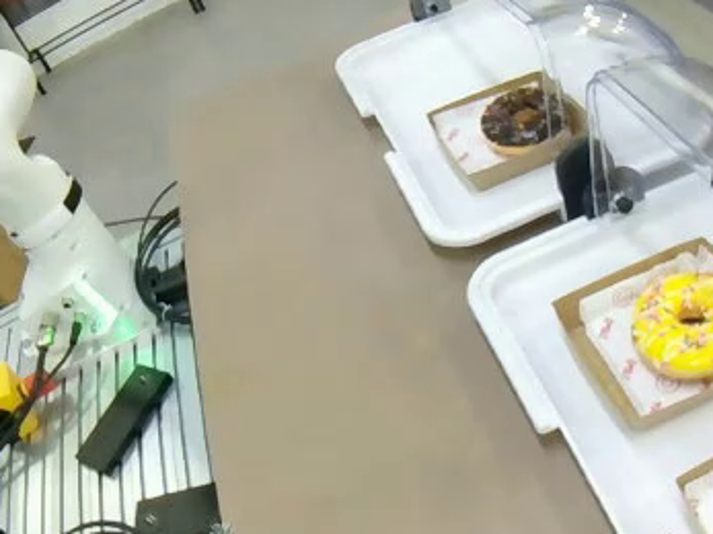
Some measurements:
Question: From where this photo was taken, how far away is point (x=175, y=70)? In meters, please.
Answer: 3.376

Question: closest to cam between point (x=64, y=21) and point (x=56, y=220)?
Answer: point (x=56, y=220)

Question: Tell me by how much point (x=128, y=140) is farther from the camera than point (x=315, y=146). In meters, please.
Answer: 2.114

Question: Compute the depth of point (x=138, y=493) in camera coordinates. In meters, please.
Answer: 0.805

